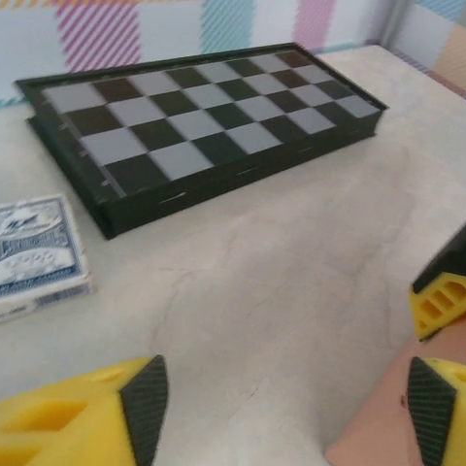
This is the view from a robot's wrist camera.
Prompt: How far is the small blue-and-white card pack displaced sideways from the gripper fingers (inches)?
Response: Left by 6.7 inches.

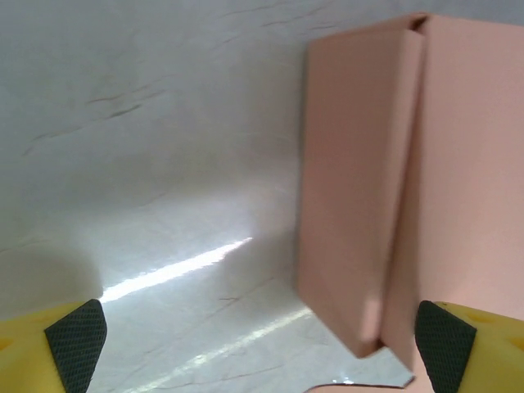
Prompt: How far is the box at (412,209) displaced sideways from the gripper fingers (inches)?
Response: Right by 1.7 inches.

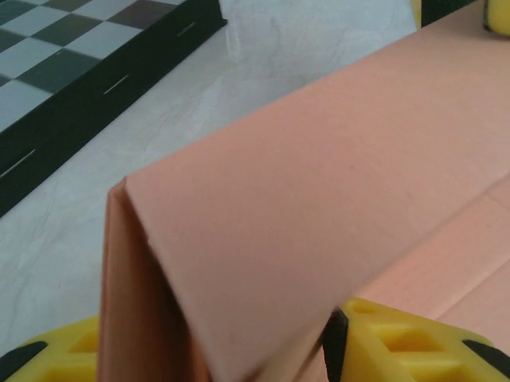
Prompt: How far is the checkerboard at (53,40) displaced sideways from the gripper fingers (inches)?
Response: Left by 5.6 inches.

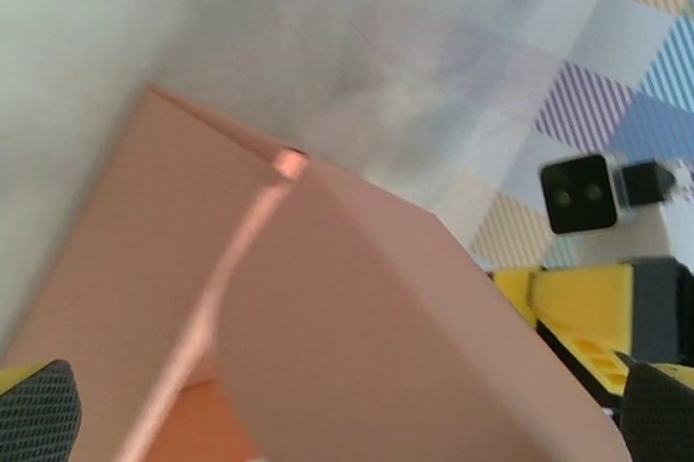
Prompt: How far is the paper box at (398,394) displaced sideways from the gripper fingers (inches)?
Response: Right by 0.3 inches.

